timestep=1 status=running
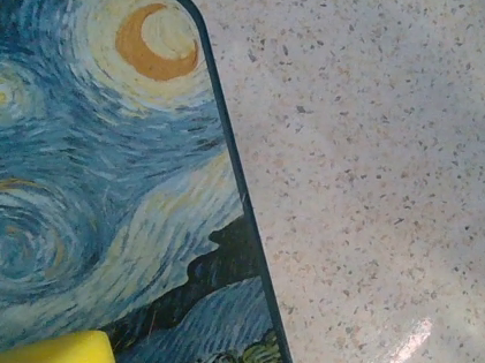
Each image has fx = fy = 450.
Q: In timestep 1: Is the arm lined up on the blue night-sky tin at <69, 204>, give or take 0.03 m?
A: no
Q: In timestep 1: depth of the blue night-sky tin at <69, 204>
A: 0.099 m
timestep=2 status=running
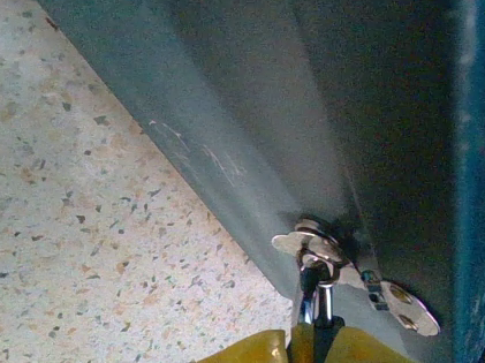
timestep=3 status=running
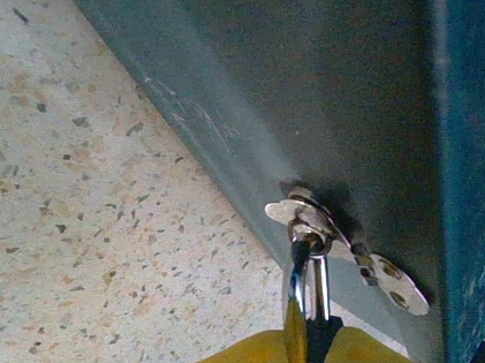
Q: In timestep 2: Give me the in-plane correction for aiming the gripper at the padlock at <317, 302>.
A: right 0.002 m, then up 0.010 m
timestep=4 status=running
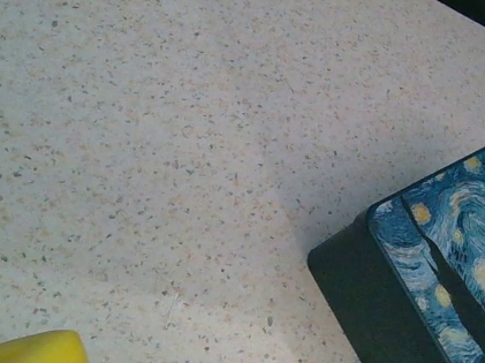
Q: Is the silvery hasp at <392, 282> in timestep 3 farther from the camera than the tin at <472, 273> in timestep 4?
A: no
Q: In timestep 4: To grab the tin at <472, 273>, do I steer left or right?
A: right
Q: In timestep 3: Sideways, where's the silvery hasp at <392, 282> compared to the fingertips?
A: right 0.016 m
